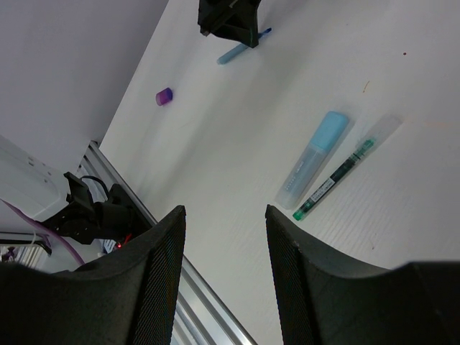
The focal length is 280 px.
**Which side of the thin blue pen at pixel [240, 48] needs a block so the purple cap at pixel [163, 97] can't slide sideways into it, left or right, from the camera's view?**
Left

**If the gripper moved a little to the left in this view, would it get closer to the purple cap at pixel [163, 97]?**
Yes

